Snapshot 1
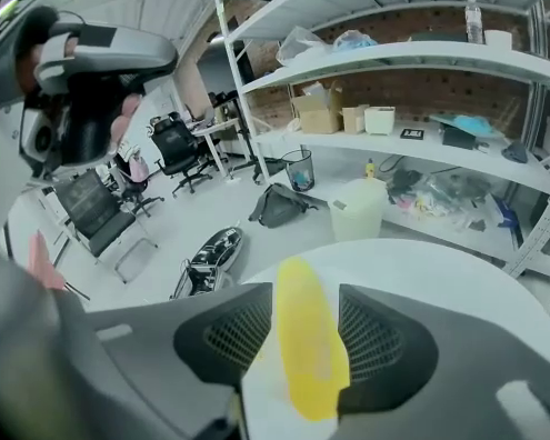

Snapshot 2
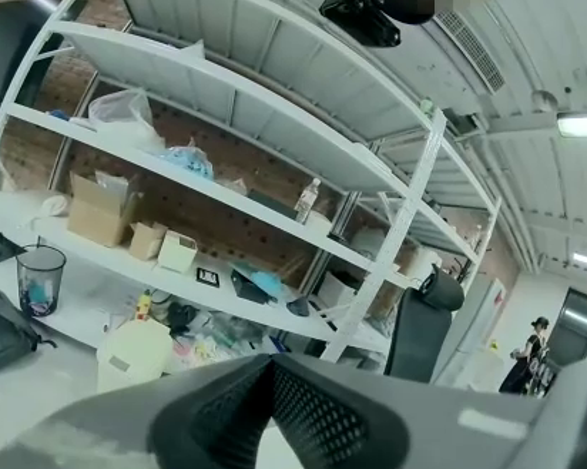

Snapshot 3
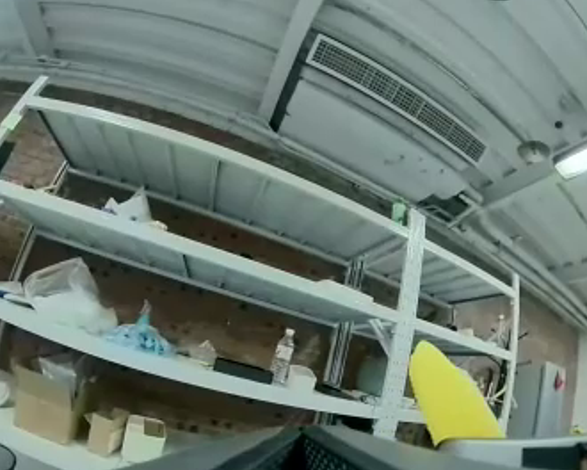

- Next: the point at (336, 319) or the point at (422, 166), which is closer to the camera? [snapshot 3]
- the point at (336, 319)
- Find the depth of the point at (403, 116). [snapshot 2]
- 1.06 metres
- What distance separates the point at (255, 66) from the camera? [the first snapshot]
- 1.53 metres
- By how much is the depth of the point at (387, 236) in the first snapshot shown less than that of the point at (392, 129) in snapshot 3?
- 0.62 metres
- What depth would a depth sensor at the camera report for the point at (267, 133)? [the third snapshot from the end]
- 1.32 metres
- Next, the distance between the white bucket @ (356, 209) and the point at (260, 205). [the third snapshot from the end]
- 0.87 metres
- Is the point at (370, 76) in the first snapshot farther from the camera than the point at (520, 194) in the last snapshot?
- no
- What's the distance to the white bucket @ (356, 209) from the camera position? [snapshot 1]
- 0.65 metres
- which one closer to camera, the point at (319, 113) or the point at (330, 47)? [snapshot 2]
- the point at (330, 47)
